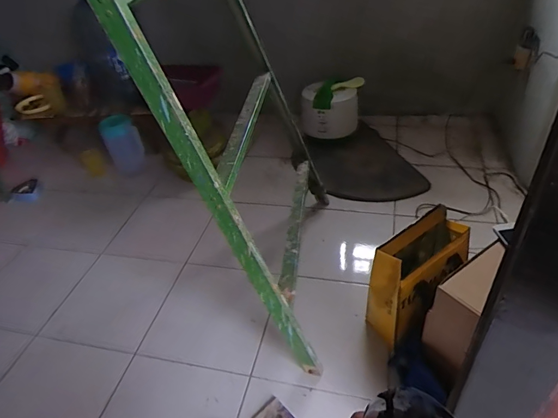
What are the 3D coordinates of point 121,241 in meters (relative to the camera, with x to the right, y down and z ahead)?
(-0.520, 0.109, 1.268)

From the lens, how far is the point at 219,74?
1357 millimetres

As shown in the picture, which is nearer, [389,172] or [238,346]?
[238,346]

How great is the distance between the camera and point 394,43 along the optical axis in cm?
174.8

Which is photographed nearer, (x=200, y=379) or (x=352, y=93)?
(x=200, y=379)

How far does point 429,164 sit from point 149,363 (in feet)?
3.73

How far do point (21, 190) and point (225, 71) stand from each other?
92.3cm

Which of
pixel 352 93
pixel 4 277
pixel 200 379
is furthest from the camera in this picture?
pixel 352 93

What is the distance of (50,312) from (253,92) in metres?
0.84

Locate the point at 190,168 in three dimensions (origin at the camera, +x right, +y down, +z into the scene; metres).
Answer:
(-0.136, -0.062, 0.591)

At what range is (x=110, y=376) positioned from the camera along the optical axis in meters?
0.93

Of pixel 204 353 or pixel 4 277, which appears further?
pixel 4 277

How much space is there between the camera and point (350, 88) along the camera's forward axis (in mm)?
1513

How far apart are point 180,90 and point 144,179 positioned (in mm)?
435

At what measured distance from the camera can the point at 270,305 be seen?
2.415ft

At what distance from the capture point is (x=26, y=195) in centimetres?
146.6

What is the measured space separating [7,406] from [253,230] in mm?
735

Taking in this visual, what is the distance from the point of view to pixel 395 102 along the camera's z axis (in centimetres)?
187.4

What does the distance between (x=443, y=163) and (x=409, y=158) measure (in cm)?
12.5

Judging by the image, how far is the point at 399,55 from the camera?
1.77 meters

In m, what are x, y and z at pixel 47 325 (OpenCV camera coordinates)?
(-0.642, 0.323, 1.068)

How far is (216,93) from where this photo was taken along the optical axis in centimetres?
138.6

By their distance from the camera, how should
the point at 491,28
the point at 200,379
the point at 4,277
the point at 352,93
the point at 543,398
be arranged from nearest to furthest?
the point at 543,398 → the point at 200,379 → the point at 4,277 → the point at 352,93 → the point at 491,28
